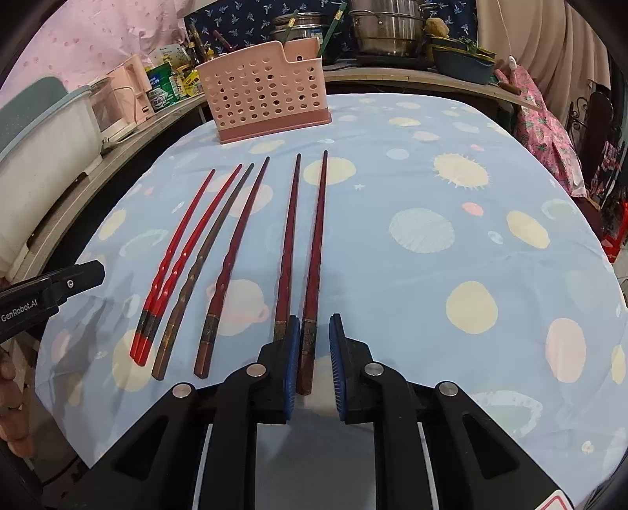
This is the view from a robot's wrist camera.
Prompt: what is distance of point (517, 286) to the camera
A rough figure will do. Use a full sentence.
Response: Along the camera's viewing axis, point (517, 286) is 5 inches out.

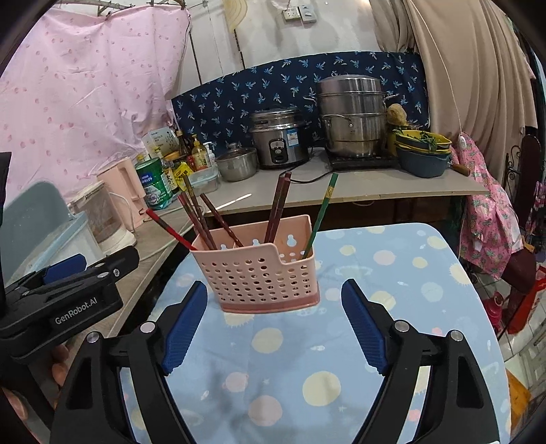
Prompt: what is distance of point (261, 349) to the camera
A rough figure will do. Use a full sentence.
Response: Along the camera's viewing axis, point (261, 349) is 12 inches out.

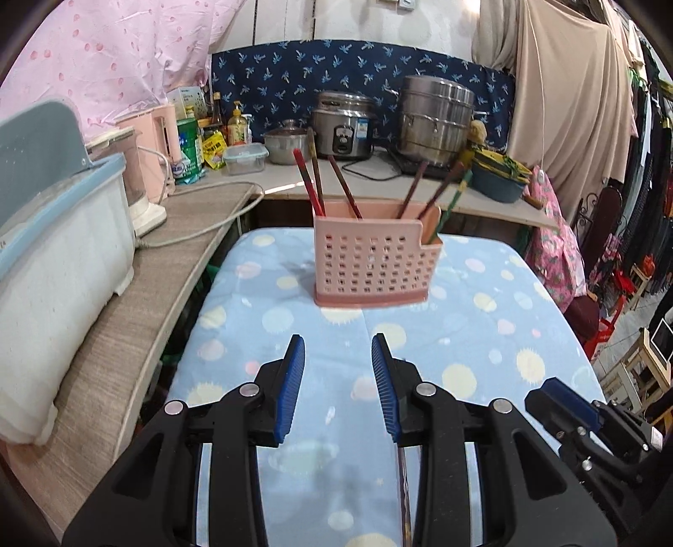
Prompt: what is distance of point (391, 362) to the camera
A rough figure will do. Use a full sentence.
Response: Along the camera's viewing axis, point (391, 362) is 4 inches out.

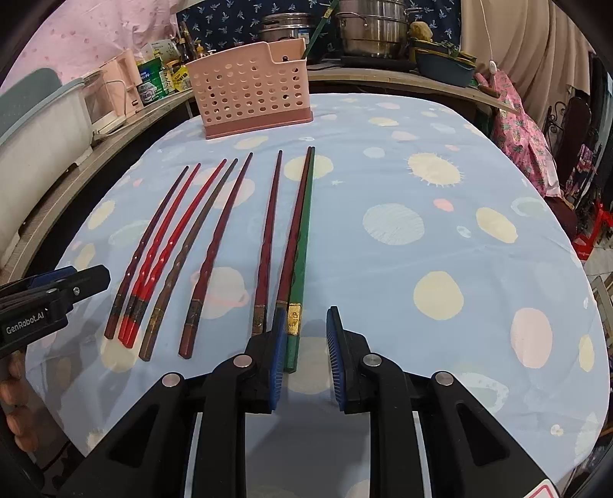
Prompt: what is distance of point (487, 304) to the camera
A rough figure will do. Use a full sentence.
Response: Along the camera's viewing axis, point (487, 304) is 5 inches out.

